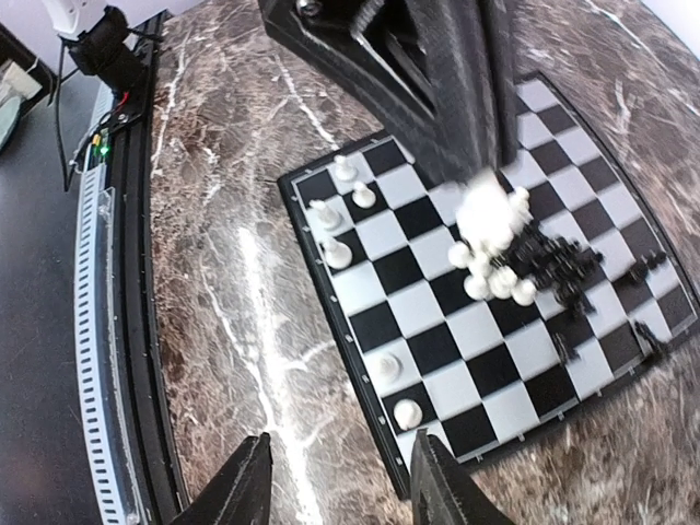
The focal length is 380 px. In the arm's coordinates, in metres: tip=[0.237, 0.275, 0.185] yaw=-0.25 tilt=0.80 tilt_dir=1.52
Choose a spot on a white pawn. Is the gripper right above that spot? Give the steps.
White pawn: at (339, 254)
Where the gripper would land: (389, 414)
Offset right in the image ≈ -0.033 m
Offset up in the image ≈ 0.118 m
Image right, in the arm's axes = (cos(yaw), sin(yaw)) = (cos(-0.25), sin(-0.25)) = (0.969, -0.247)
Image up, in the arm's axes = (-sin(yaw), cos(yaw)) = (0.247, 0.969)
Move = offset right × image right + offset up × image up = -0.033 × (0.969, -0.247) + 0.118 × (0.247, 0.969) = (-0.003, 0.122) m
Target = tip + move = (0.237, 0.275) + (-0.003, 0.122) = (0.234, 0.397) m
Distance to move = √((-0.003)² + 0.122²) = 0.122 m
Lined up (within 0.02 m)? 0.122 ≥ 0.02, so no
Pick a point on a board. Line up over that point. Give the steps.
Board: at (485, 374)
Where the gripper would land: (389, 414)
Offset right in the image ≈ 0.066 m
Offset up in the image ≈ 0.024 m
Image right, in the arm's axes = (cos(yaw), sin(yaw)) = (cos(-0.25), sin(-0.25)) = (0.969, -0.247)
Image up, in the arm's axes = (-sin(yaw), cos(yaw)) = (0.247, 0.969)
Move = offset right × image right + offset up × image up = 0.066 × (0.969, -0.247) + 0.024 × (0.247, 0.969) = (0.070, 0.007) m
Target = tip + move = (0.237, 0.275) + (0.070, 0.007) = (0.307, 0.282) m
Distance to move = √(0.070² + 0.007²) = 0.070 m
Lined up already (within 0.02 m)? 0.070 ≥ 0.02, so no
